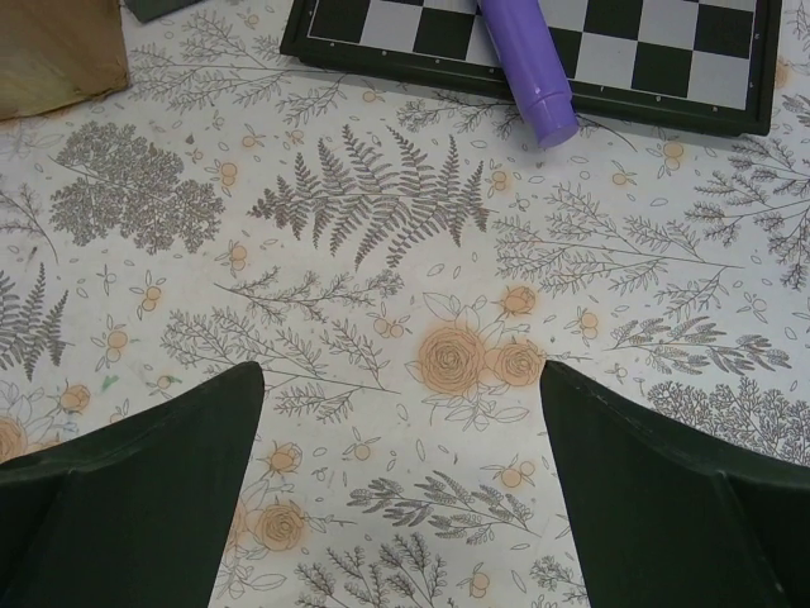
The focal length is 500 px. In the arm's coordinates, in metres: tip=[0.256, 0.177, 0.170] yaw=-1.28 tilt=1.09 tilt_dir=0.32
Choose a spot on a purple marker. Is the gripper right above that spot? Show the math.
Purple marker: at (519, 31)
Where the gripper would land: (417, 396)
Offset right in the image ≈ 0.062 m
Offset up in the image ≈ 0.208 m
Image right, in the arm's axes = (cos(yaw), sin(yaw)) = (cos(-1.28), sin(-1.28)) = (0.287, -0.958)
Image up, in the arm's axes = (-sin(yaw), cos(yaw)) = (0.958, 0.287)
Move = offset right × image right + offset up × image up = 0.062 × (0.287, -0.958) + 0.208 × (0.958, 0.287) = (0.217, 0.000) m
Goal = tip + move = (0.256, 0.177) + (0.217, 0.000) = (0.473, 0.177) m
Distance to move = √(0.217² + 0.000²) = 0.217 m
Lined up (within 0.02 m)? 0.217 ≥ 0.02, so no
